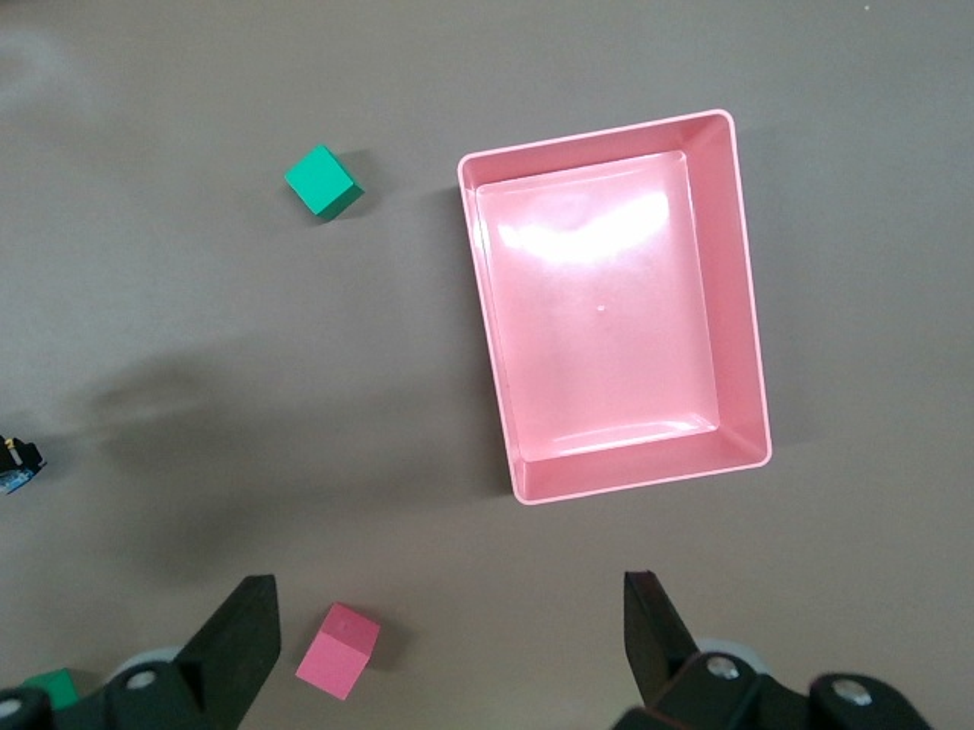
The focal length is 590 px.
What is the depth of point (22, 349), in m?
0.638
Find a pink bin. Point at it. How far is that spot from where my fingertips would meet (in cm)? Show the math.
Where the fingertips would meet: at (452, 581), depth ≈ 16.4 cm
Pink bin: at (749, 304), depth ≈ 54.0 cm
Ahead = object depth - fingertip depth = 54.0 - 16.4 = 37.6 cm
Right of the fingertips ≈ 24.9 cm
Down from the fingertips ≈ -11.7 cm
Distance = √(ahead² + right² + down²) = √(37.6² + 24.9² + (-11.7)²) = 46.6 cm
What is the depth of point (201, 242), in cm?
61.9
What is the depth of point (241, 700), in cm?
12.6
